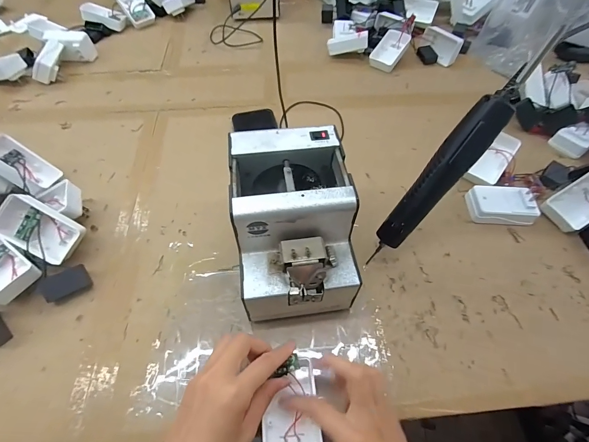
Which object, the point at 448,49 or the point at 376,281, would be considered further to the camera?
the point at 448,49

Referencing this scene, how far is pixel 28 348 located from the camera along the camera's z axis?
355mm

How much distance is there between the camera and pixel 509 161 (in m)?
0.490

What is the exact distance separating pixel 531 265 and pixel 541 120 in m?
0.308

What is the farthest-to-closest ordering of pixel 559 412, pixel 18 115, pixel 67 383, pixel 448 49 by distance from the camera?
pixel 559 412 → pixel 448 49 → pixel 18 115 → pixel 67 383

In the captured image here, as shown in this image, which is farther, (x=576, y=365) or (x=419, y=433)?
(x=419, y=433)

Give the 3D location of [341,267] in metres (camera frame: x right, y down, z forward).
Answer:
(0.050, 0.050, 0.331)

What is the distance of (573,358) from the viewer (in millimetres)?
356

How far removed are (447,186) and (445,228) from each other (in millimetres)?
118

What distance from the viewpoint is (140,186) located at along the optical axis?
49.6 cm

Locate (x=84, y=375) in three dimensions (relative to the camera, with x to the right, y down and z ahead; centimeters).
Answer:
(-23.1, 17.0, 34.0)

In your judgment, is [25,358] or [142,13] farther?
[142,13]

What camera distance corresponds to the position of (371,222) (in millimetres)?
461

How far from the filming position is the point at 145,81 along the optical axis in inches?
25.71

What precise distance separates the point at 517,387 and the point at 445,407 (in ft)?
0.288

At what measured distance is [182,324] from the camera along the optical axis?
0.373m

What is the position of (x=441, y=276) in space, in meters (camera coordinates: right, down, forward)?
(0.195, 0.074, 0.410)

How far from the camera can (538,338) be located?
1.216 feet

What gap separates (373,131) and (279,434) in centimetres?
49.0

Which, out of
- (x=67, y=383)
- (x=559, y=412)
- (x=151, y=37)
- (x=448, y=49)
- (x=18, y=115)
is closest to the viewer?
(x=67, y=383)

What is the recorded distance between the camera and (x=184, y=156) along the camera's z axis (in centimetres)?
52.7

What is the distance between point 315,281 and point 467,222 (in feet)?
0.934

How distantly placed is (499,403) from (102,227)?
54.8 centimetres
